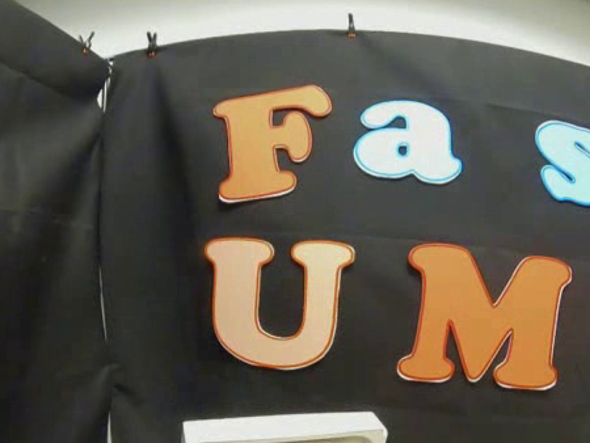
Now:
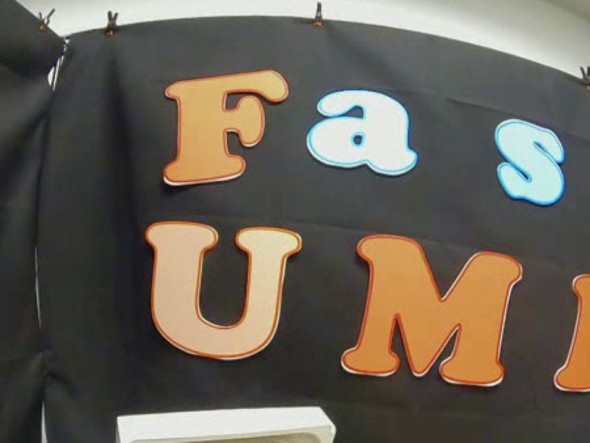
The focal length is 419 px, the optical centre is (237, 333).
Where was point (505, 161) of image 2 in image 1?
[548, 164]
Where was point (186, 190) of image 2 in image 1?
[241, 207]
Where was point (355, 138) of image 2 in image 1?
[400, 148]
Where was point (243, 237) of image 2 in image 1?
[298, 251]
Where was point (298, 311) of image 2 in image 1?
[354, 321]
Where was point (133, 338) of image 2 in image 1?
[195, 351]
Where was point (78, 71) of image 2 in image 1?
[125, 92]
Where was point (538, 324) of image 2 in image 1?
[589, 326]
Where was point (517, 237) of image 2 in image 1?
[564, 240]
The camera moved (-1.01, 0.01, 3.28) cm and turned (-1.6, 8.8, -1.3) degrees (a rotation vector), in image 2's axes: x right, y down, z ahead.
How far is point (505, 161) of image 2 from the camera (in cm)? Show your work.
Match in image 1: (548, 164)
Lens distortion: too large to triangulate
Depth by eye ≈ 71.3 cm
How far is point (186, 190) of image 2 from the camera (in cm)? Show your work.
Match in image 1: (241, 207)
Lens distortion: too large to triangulate
Depth by eye ≈ 87.1 cm
